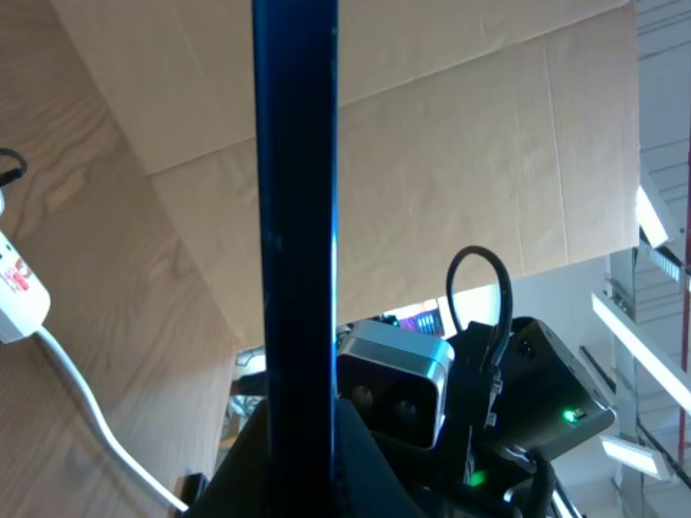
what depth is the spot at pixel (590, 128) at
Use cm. It's roughly 75.8cm from the lens.
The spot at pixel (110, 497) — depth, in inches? Roughly 18.6in.
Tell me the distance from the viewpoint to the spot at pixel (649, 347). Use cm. Depth: 342.6cm.
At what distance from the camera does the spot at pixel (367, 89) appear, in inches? Maybe 28.3in.
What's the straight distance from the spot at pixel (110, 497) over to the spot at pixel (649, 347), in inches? Looks like 149.8in.
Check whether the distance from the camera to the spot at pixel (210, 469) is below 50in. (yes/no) Yes.
